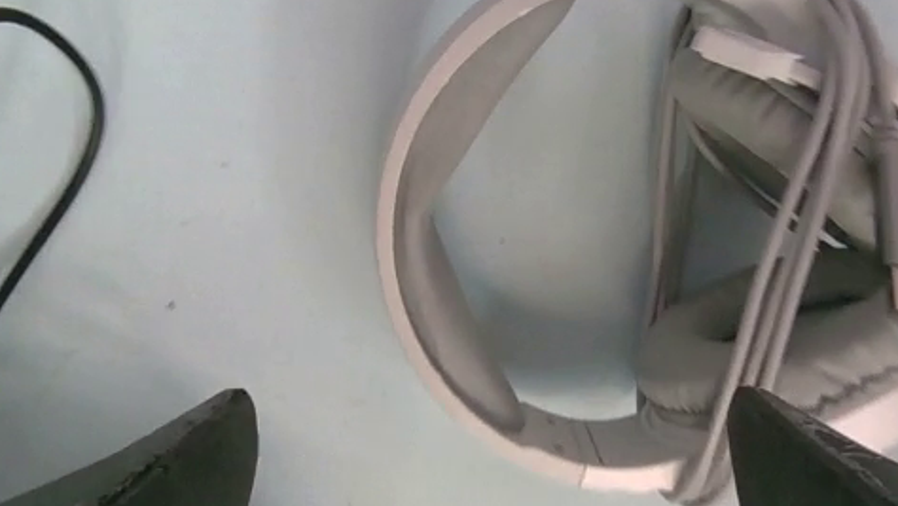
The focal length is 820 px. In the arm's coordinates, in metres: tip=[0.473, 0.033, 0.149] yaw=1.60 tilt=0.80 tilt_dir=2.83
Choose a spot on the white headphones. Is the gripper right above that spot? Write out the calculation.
White headphones: at (789, 101)
Where the gripper would land: (387, 319)
Offset right in the image: about 0.109 m
Offset up in the image: about 0.063 m
Image right, in the arm's axes = (cos(yaw), sin(yaw)) = (cos(1.60), sin(1.60)) = (-0.029, 1.000)
Image up, in the arm's axes = (-sin(yaw), cos(yaw)) = (-1.000, -0.029)
Move = offset right * image right + offset up * image up = 0.109 * (-0.029, 1.000) + 0.063 * (-1.000, -0.029) = (-0.066, 0.107) m
New position = tip + move = (0.473, 0.033) + (-0.066, 0.107) = (0.407, 0.140) m
Distance to move = sqrt((-0.066)^2 + 0.107^2) = 0.126 m
Lined up (within 0.02 m)? 0.126 >= 0.02, so no
